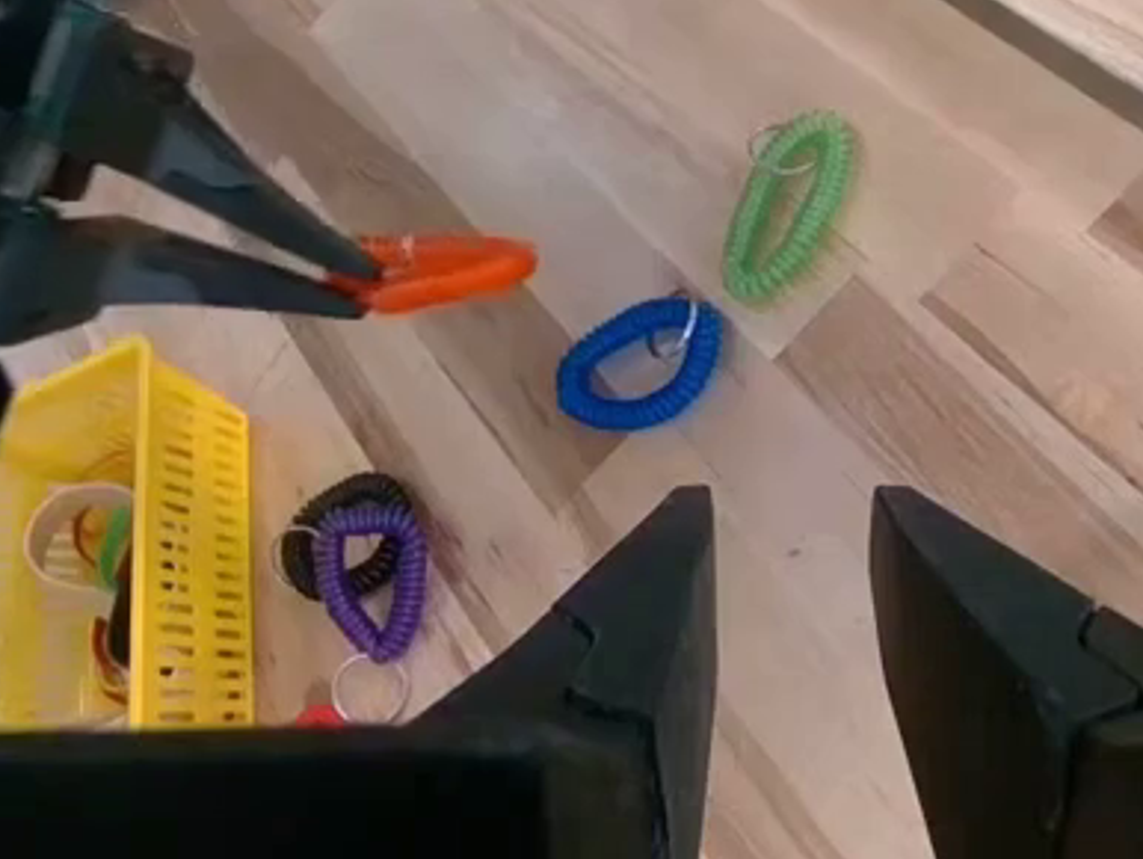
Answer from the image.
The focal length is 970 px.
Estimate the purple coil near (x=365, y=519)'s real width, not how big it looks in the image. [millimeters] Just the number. 38
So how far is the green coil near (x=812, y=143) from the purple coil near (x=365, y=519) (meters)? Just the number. 0.198
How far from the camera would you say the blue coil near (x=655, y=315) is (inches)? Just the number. 12.5
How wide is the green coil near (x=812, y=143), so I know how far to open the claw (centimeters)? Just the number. 3.2
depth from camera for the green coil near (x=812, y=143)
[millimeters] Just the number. 319
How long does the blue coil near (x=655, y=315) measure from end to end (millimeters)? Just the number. 61
